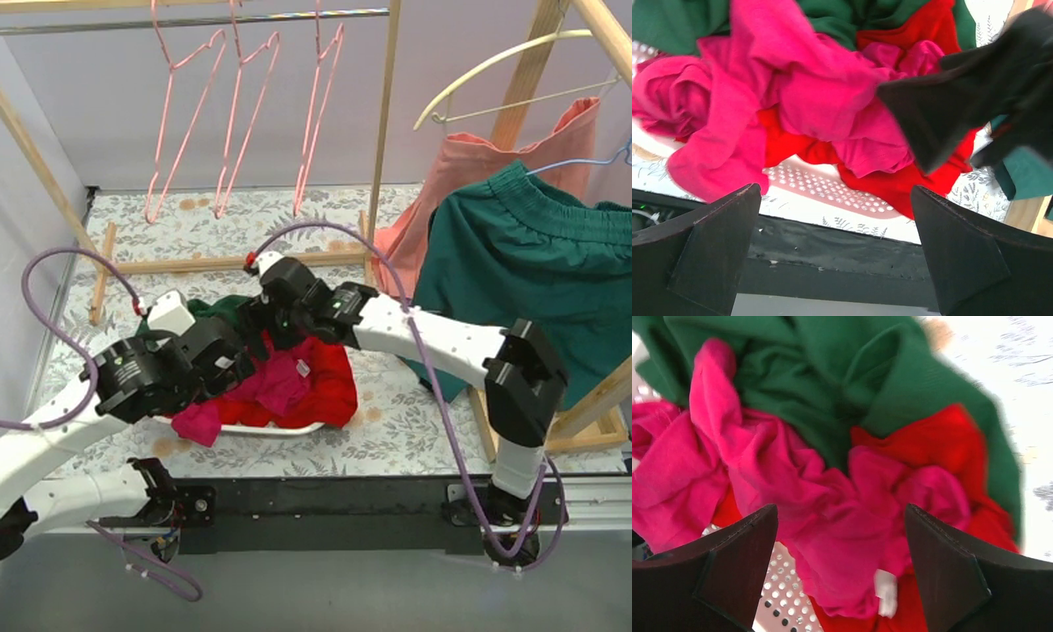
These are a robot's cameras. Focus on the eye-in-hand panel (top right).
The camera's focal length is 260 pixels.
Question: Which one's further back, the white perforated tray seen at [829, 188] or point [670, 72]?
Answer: The white perforated tray seen at [829, 188]

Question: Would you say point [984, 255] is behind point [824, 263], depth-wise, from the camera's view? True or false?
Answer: False

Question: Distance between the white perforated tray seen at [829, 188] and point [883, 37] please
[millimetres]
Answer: Approximately 184mm

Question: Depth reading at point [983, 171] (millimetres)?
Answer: Approximately 450mm

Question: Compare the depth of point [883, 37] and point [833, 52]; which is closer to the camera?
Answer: Point [833, 52]

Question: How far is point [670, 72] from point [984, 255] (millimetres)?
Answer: Approximately 225mm

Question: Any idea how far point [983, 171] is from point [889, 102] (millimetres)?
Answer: Approximately 345mm

